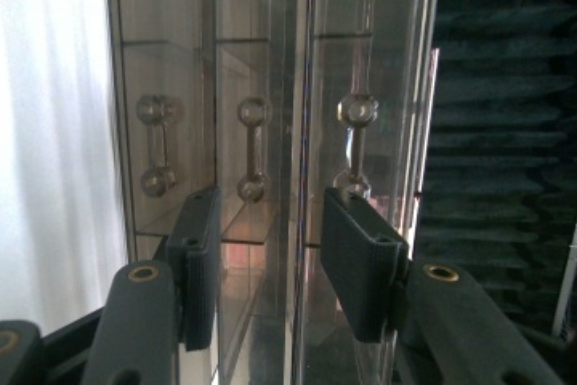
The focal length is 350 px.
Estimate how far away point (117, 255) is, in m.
0.129
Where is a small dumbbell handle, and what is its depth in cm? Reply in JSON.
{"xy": [252, 148], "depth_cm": 12.0}
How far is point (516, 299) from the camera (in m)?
1.746
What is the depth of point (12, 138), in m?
0.085
